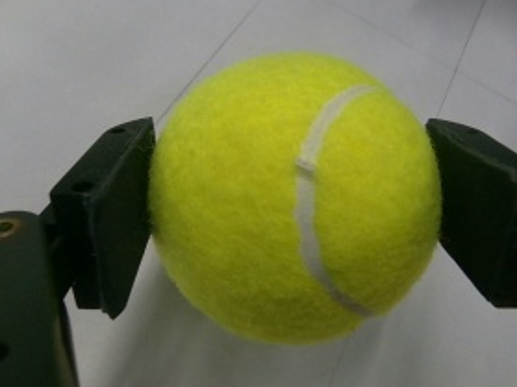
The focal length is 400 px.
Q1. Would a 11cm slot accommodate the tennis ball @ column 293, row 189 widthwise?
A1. yes

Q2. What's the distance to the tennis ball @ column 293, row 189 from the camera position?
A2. 7.6cm

